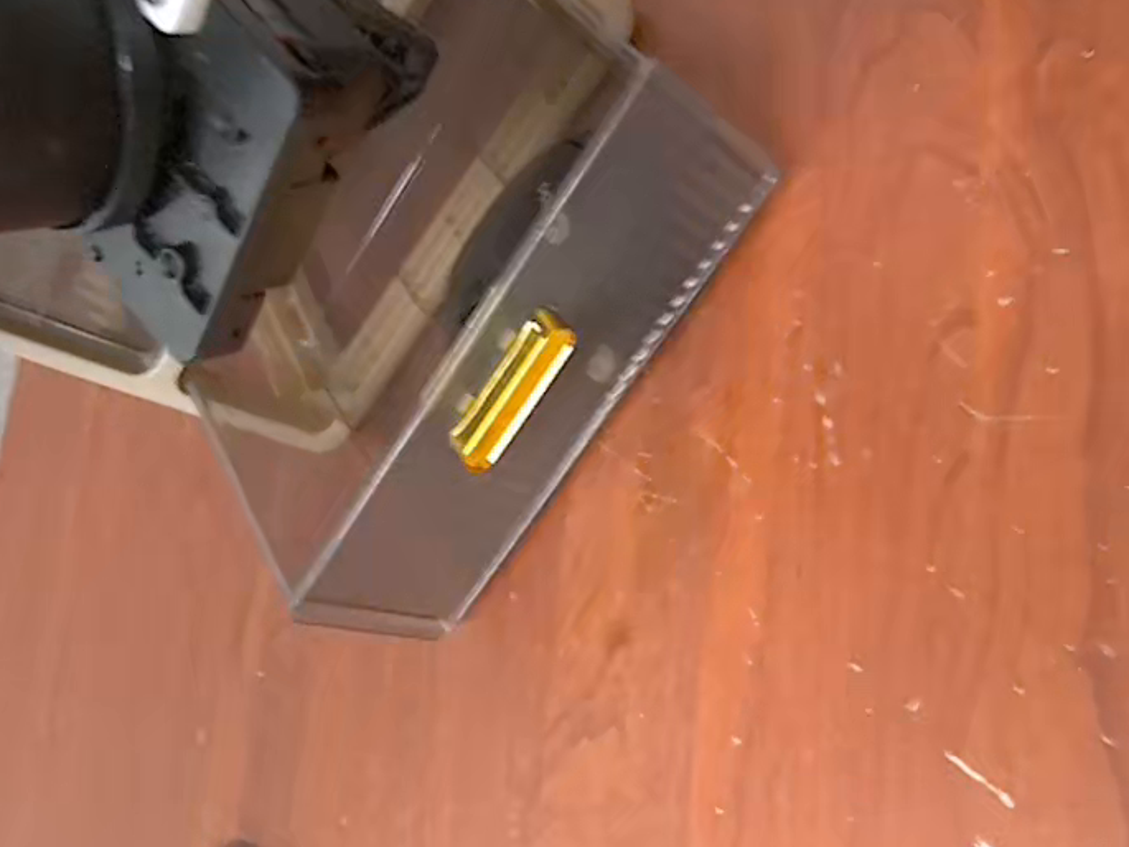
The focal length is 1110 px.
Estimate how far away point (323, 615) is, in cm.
34.8
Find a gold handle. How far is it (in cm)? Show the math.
Location: (534, 356)
Opposite edges: (462, 461), (559, 319)
Apparent size = √((559 - 462)² + (461 - 319)²) = 172 px
Actual size ≈ 5.0 cm
Distance from the camera = focal length · actual size / apparent size = 1110 · 5.0 / 172 = 32.3 cm
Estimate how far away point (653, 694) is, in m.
0.33
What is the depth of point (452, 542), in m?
0.36
